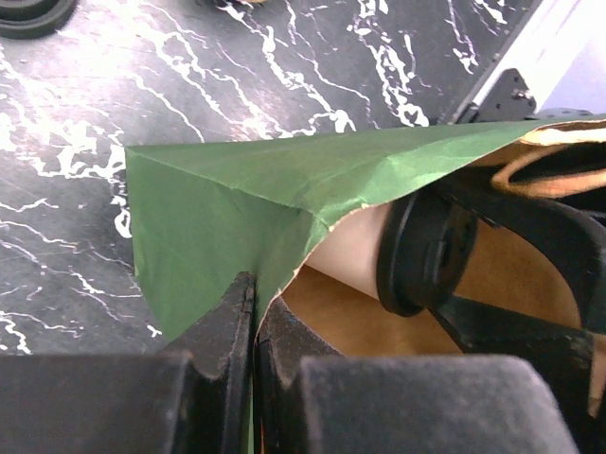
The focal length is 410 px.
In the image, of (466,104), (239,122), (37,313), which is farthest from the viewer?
(466,104)

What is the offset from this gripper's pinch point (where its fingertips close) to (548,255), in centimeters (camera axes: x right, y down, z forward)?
(9.6, -1.0, -1.1)

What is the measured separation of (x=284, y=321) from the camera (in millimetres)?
96

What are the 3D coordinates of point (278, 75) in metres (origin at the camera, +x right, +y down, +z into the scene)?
(-0.022, -0.136, 0.365)

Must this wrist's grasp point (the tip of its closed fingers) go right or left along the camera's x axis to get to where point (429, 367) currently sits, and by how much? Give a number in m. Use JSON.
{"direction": "right", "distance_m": 0.028}

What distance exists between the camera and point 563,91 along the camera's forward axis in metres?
0.564

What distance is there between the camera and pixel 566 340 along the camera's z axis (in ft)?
0.663

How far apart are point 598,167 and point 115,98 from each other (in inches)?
11.82

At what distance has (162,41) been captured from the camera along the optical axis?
312 mm

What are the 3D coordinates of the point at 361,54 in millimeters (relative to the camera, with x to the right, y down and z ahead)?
(55, -167, 404)

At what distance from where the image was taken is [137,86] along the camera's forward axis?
0.308m

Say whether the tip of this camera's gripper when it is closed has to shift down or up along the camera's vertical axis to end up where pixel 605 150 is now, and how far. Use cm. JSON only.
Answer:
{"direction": "up", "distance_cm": 4.9}

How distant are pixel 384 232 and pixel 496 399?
0.564ft

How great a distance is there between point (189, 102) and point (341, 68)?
5.99 inches

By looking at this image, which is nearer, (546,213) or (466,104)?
(546,213)

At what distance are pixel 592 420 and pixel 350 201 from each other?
14.4 centimetres

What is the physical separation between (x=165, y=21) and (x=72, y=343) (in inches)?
10.62

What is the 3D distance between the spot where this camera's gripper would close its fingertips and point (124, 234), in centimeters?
21.7

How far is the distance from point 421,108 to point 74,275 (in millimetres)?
379

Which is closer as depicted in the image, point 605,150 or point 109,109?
point 605,150

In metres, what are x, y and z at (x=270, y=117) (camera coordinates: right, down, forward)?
(-0.030, -0.098, 0.368)

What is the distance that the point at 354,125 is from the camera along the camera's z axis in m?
0.415

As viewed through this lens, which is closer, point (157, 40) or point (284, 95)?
point (157, 40)

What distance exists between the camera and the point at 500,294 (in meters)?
0.226

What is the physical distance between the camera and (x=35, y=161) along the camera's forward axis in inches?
11.07

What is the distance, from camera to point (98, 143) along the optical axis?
30.1 centimetres

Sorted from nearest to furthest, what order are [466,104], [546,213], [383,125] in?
[546,213] < [383,125] < [466,104]
